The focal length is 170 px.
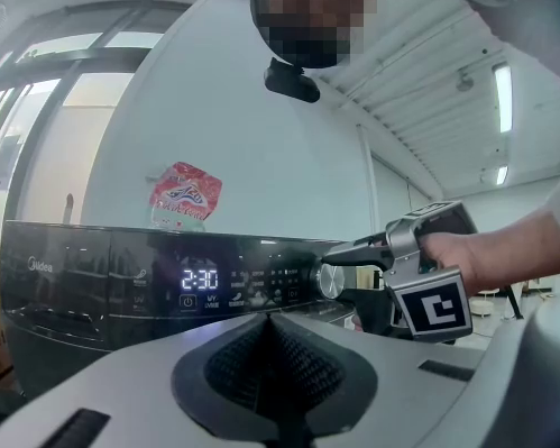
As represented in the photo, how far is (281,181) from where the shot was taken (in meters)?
1.252

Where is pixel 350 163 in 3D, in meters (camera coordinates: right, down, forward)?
(0.786, -0.674, 1.779)

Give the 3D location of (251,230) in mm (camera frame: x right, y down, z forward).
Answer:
(-181, 43, 1078)

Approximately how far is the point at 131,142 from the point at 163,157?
9.13 inches

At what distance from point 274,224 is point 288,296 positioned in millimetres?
948

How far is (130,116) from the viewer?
74.6 cm

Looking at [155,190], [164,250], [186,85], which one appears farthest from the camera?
[186,85]

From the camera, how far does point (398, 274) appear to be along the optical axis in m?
0.135

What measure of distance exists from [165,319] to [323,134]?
1885 mm

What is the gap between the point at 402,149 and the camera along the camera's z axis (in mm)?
2627

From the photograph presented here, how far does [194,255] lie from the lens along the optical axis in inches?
7.04

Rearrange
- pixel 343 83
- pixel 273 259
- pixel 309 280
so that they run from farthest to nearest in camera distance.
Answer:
pixel 343 83
pixel 309 280
pixel 273 259

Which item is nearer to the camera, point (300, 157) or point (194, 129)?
point (194, 129)

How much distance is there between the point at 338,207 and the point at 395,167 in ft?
7.811

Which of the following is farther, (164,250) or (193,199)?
(193,199)

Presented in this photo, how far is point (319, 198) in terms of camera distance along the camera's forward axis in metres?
1.433

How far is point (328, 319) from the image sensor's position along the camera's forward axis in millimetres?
266

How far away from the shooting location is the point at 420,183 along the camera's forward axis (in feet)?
11.128

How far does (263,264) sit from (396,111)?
10.061 ft

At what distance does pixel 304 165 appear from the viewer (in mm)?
1405

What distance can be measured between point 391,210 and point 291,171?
203.0 centimetres

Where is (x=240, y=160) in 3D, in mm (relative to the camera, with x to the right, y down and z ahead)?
(-264, -443, 1108)

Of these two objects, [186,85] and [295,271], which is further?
[186,85]
